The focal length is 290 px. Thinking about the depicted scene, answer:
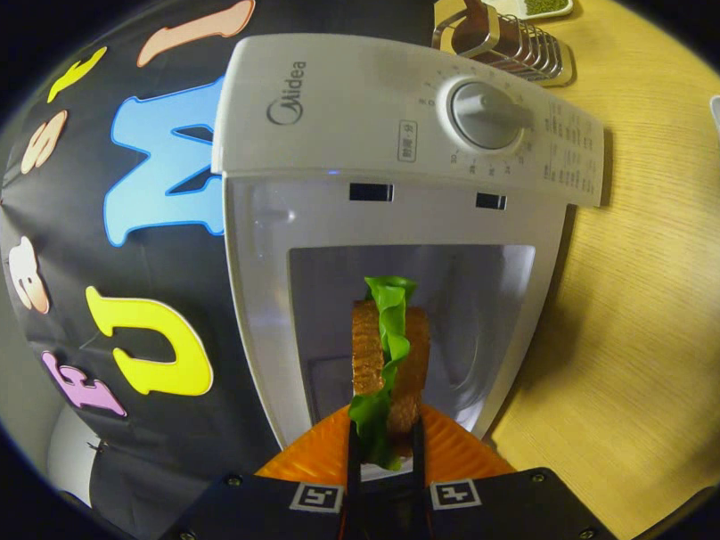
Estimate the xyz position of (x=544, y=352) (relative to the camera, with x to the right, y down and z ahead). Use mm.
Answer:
(178, 88, 223)

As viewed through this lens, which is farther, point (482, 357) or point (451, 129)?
point (482, 357)

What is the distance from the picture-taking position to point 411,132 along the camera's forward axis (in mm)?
99

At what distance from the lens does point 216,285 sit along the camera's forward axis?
46.9 cm

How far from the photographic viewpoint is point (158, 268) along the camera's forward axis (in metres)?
0.44

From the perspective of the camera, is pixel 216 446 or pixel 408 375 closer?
pixel 408 375

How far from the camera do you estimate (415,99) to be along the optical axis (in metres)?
0.09

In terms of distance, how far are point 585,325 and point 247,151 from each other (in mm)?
264

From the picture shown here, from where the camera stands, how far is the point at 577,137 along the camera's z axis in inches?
4.67

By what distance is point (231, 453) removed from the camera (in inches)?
23.01

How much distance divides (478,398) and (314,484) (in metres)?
0.26

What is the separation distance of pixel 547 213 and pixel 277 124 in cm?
18.0

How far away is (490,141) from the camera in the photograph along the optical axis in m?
0.10

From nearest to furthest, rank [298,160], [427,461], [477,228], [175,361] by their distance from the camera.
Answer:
[427,461] < [298,160] < [477,228] < [175,361]

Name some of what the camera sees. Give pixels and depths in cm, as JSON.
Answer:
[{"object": "microwave", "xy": [396, 140], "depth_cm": 9.9}, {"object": "sandwich", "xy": [389, 354], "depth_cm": 11.9}]

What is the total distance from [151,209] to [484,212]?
21.11 inches

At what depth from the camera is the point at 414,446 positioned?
0.09m

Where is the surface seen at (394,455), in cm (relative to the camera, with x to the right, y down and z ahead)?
(1.3, 9.1, 9.9)
